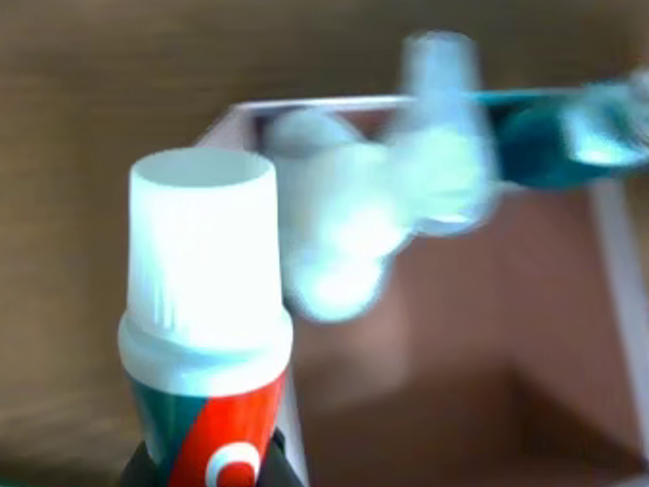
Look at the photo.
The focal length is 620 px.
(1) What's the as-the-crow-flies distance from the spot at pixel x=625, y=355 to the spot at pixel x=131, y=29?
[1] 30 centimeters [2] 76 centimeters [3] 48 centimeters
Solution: [1] 30 centimeters
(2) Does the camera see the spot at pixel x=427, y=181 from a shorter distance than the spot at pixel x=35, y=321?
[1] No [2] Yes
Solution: [2] Yes
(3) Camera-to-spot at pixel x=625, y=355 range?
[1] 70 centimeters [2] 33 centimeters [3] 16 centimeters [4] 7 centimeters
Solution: [2] 33 centimeters
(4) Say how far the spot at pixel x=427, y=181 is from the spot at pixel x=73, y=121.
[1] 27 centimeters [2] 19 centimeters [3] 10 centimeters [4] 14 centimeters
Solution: [2] 19 centimeters
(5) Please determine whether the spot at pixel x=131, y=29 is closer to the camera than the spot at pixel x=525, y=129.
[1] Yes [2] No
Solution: [2] No
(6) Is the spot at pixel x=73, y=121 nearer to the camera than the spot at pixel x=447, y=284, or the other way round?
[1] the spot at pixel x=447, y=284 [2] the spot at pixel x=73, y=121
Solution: [2] the spot at pixel x=73, y=121
